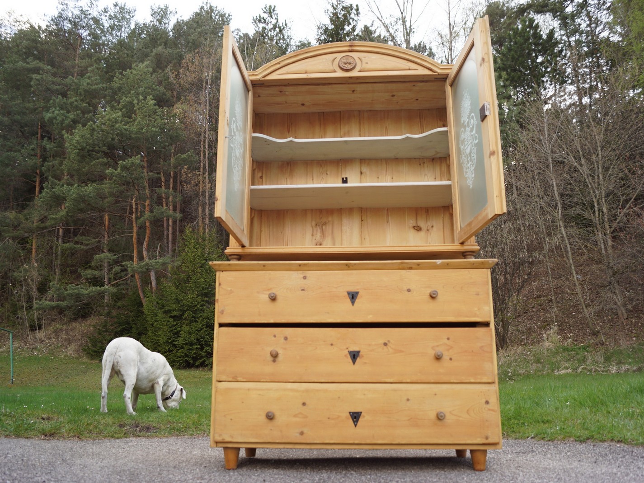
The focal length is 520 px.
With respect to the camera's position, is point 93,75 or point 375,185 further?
point 93,75

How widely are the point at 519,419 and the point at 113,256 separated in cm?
1699

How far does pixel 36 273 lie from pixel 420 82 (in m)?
20.4

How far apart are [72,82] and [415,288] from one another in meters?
22.2

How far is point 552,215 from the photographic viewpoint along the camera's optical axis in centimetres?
1366

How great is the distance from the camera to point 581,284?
13892mm

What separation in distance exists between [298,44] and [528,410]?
18.2 metres

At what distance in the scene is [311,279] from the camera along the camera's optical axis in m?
3.04

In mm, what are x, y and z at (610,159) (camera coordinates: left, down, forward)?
(-7044, -2006, 12665)

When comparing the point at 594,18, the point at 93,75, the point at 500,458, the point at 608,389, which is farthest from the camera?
the point at 93,75

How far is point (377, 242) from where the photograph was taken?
167 inches

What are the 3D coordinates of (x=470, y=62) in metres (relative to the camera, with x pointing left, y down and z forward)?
(-0.95, -1.15, 3.34)

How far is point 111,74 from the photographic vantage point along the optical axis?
21996 millimetres

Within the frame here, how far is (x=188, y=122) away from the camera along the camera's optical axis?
69.3ft

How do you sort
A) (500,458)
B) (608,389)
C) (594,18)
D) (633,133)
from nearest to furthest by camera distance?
(500,458)
(608,389)
(633,133)
(594,18)

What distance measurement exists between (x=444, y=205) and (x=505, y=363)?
7.89 meters

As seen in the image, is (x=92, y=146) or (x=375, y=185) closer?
(x=375, y=185)

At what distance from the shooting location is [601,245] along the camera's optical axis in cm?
1219

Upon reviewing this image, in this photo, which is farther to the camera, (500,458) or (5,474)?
(500,458)

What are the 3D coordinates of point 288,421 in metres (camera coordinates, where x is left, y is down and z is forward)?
(0.18, 0.99, 2.87)

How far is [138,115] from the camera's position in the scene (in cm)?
1868

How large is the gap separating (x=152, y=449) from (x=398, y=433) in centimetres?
193

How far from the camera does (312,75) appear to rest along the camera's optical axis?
3.86 metres
